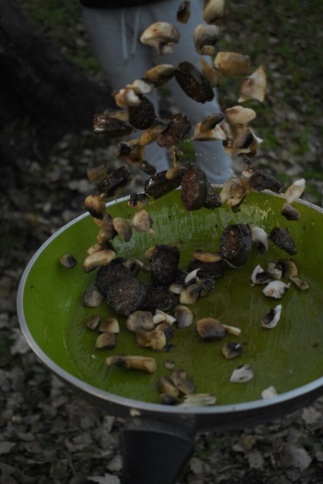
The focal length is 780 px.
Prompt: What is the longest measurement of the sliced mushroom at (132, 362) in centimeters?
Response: 4.2 cm

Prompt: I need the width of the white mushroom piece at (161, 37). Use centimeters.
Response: 3.3 cm

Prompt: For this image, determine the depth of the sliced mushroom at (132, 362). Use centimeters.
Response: 63.3 cm

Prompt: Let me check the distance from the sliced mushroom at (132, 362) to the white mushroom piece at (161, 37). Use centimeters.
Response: 28.1 cm

